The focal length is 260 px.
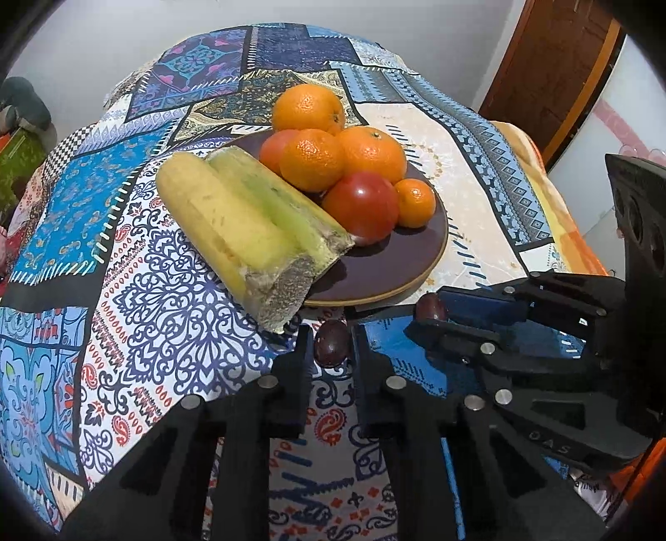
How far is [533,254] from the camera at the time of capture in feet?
0.630

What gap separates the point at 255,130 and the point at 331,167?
0.500ft

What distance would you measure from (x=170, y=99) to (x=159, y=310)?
36.4 centimetres

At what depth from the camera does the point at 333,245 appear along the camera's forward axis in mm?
110

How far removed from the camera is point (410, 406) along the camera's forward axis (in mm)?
66

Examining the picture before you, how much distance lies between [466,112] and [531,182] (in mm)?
137

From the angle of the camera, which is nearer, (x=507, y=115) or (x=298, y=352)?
(x=298, y=352)

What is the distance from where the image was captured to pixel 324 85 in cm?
31.7

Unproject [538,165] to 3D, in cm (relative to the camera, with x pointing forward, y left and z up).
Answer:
(24.7, -28.1, 14.3)

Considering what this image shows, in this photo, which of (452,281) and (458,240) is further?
(458,240)

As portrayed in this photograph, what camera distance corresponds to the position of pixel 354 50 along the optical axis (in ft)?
1.228

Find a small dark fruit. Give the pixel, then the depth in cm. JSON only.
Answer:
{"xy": [331, 343], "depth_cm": 11.7}

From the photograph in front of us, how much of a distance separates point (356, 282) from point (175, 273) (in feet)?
0.358

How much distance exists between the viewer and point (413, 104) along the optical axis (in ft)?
1.001

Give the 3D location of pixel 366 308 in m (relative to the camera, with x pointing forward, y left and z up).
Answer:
(0.144, -0.018, -0.023)

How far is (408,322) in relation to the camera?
0.142 metres

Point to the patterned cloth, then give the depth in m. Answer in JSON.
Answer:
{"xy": [175, 317], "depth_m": 0.119}

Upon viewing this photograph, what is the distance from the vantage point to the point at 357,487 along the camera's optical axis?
80 mm
